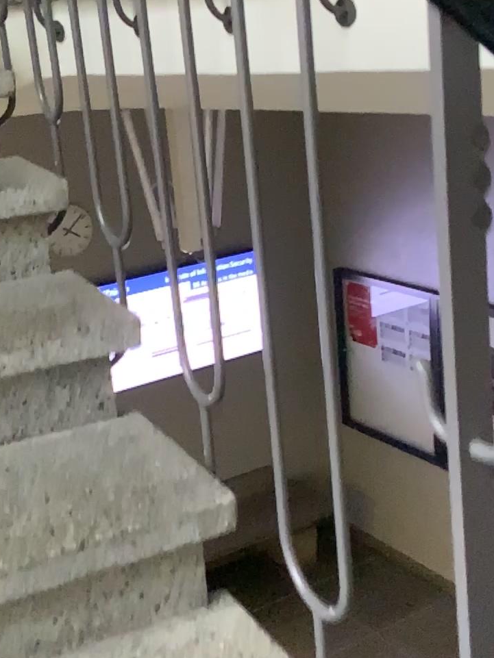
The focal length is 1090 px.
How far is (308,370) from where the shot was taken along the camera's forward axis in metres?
1.17

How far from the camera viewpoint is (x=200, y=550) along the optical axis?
1.41 meters

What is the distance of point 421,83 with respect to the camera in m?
1.70

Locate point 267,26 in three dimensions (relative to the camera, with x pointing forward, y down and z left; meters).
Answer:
(1.62, -0.46, -0.03)

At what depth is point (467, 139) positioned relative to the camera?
2.78 feet

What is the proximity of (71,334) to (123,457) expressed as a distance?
7.8 inches

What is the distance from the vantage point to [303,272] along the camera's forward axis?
116 cm

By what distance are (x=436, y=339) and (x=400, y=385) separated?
3.5 inches

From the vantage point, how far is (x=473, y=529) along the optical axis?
3.10ft

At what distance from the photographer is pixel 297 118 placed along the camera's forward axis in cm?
109

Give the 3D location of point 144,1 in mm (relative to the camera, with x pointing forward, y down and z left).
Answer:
(1921, -586, 184)

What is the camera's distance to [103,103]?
1.81 m

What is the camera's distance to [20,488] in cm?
141

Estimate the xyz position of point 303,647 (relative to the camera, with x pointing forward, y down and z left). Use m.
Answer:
(1.33, 0.38, -0.07)
